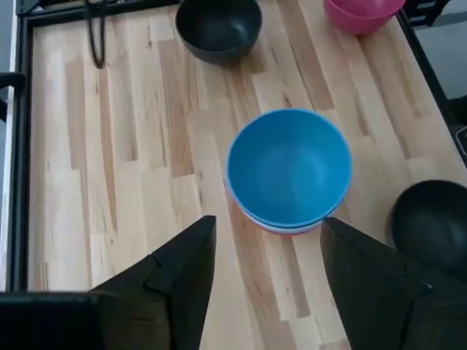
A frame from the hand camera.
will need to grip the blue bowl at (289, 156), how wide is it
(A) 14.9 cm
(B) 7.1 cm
A
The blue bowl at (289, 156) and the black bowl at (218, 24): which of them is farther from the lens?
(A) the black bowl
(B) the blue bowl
A
